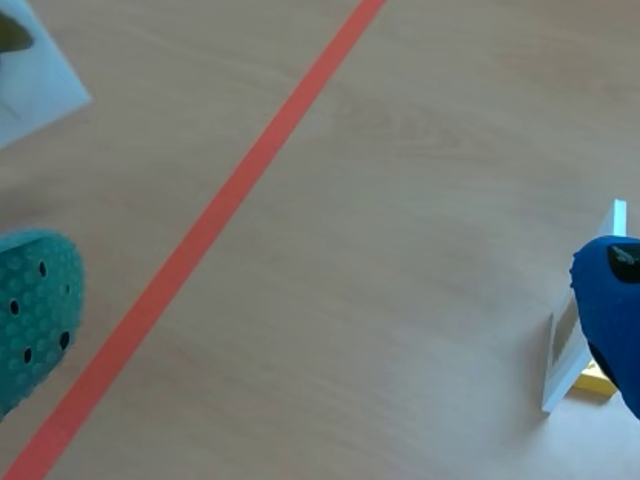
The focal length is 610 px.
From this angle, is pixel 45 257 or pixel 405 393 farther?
pixel 405 393

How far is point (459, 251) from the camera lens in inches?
15.42

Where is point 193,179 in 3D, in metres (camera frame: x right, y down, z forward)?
(-0.090, -0.044, 0.446)

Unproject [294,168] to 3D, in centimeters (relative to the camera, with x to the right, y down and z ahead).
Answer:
(-1.8, -5.2, 44.4)

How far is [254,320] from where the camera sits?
14.86 inches

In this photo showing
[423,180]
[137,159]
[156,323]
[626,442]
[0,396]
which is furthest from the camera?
[137,159]

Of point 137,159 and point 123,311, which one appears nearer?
point 123,311

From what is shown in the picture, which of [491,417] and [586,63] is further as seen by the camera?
[586,63]

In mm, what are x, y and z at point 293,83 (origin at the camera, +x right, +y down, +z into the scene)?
(-21, -127, 493)

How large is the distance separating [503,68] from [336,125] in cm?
15.1

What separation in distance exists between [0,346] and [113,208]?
1.165ft

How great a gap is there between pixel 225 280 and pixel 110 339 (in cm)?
7.7

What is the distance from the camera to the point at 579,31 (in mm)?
504

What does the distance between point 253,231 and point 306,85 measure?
145mm

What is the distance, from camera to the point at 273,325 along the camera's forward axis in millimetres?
374

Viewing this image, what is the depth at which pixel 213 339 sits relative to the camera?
0.373m

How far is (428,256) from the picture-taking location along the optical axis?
1.284 ft

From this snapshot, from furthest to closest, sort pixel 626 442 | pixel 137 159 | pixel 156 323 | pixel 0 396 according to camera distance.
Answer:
1. pixel 137 159
2. pixel 156 323
3. pixel 626 442
4. pixel 0 396

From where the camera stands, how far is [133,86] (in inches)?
19.98

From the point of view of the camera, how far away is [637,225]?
1.278 ft

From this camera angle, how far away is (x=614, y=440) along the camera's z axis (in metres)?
0.314

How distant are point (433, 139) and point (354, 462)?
241 millimetres

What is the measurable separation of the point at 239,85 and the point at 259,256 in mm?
168
